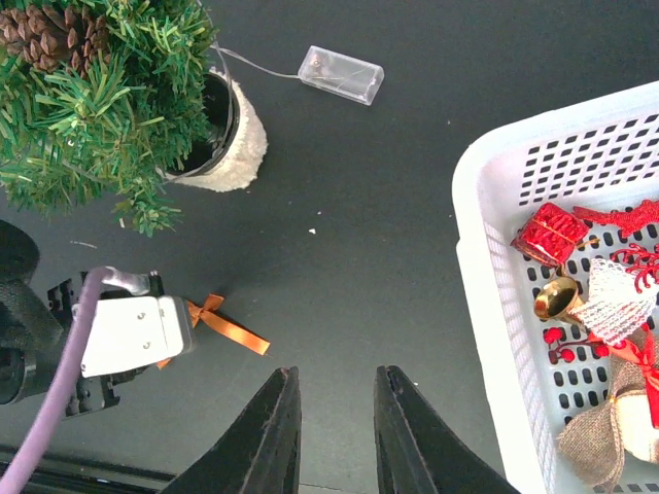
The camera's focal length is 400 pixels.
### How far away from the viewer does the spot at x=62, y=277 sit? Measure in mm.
That's 459 mm.

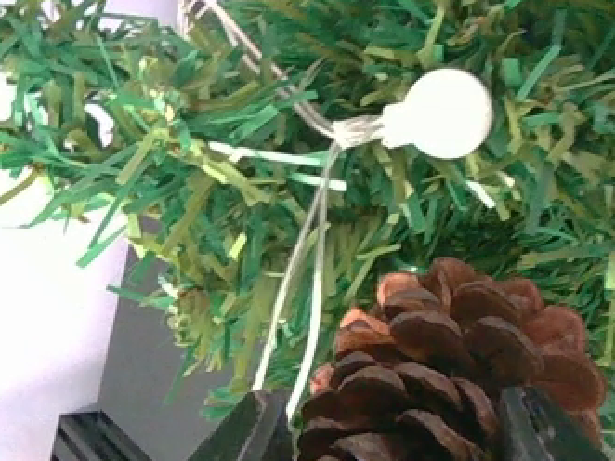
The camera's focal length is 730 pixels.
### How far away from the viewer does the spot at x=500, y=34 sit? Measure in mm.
That's 128 mm.

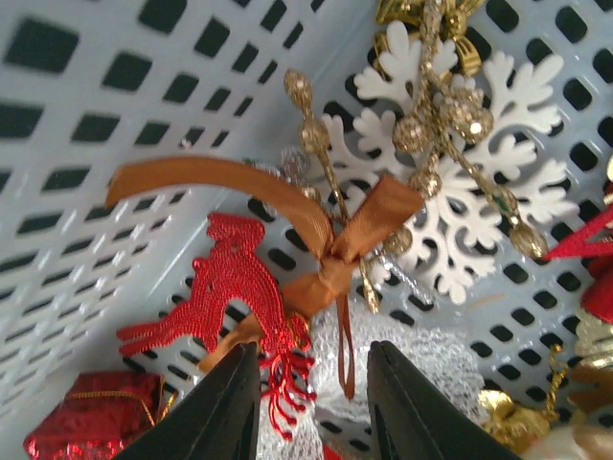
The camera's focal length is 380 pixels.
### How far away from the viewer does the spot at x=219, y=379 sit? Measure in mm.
That's 71 mm.

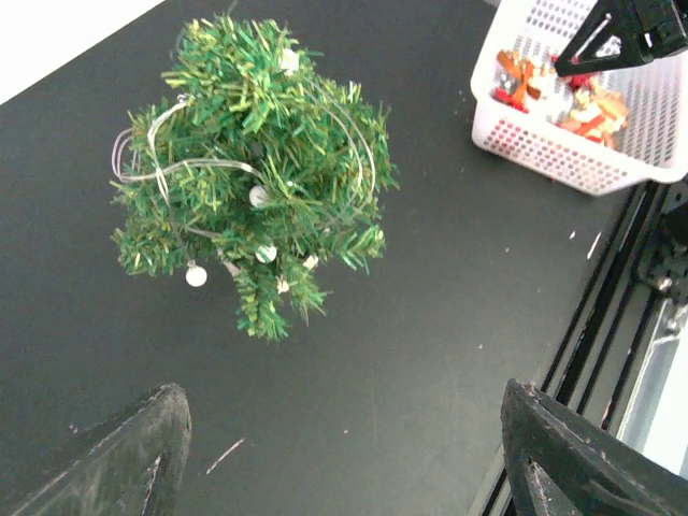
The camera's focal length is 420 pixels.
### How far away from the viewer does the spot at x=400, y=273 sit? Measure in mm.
That's 490 mm.

